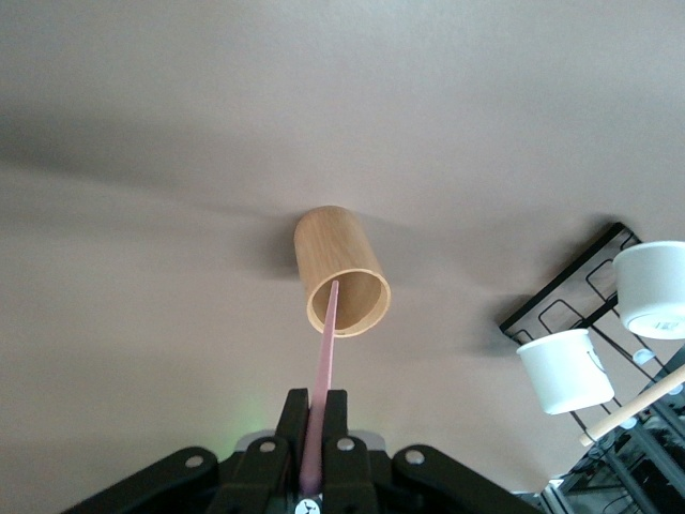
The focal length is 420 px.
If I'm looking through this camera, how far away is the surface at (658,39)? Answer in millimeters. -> 430 mm.
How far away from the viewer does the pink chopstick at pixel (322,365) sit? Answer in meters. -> Somewhere near 0.179 m.
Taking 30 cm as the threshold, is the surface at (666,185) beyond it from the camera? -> Yes
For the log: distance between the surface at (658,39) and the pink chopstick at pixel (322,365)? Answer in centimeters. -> Approximately 50.3 cm.
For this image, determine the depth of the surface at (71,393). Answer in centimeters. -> 55.0 cm, roughly.
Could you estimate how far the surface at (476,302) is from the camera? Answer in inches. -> Close to 23.5 in.
